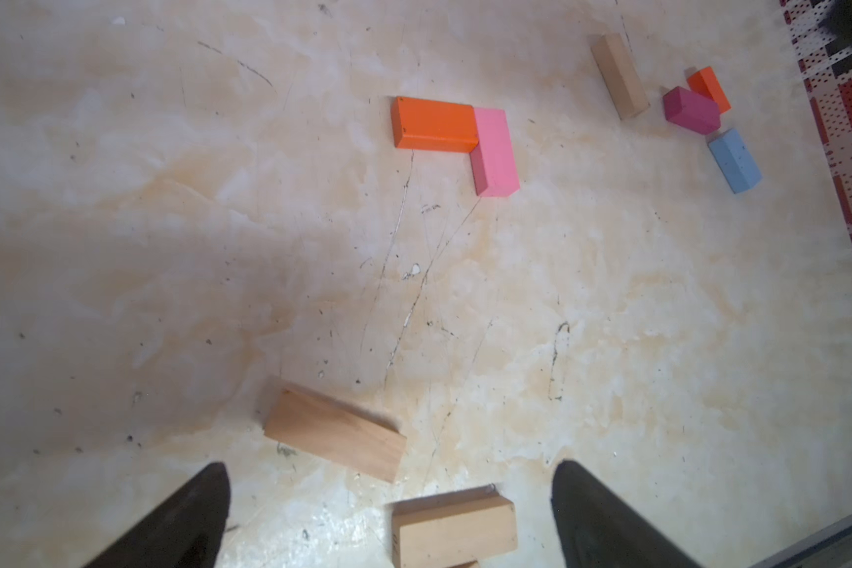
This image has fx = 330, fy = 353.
check: width of the pink block at pixel x=491, y=157 < 6 centimetres? Format: JSON
Answer:
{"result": true}
how far away is the pink block at pixel x=491, y=157 from the camera in this shot
I need it in centimeters. No need to be exact. Format: JSON
Answer:
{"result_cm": 24}
length the pink block at pixel x=491, y=157 please
I need it in centimeters. No need to be exact. Format: JSON
Answer:
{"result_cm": 6}
Judging from the image, how far is the orange block at pixel x=429, y=124 from the pink block at pixel x=491, y=157 (centimeters)? No need to be exact. Format: JSON
Answer:
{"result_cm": 5}
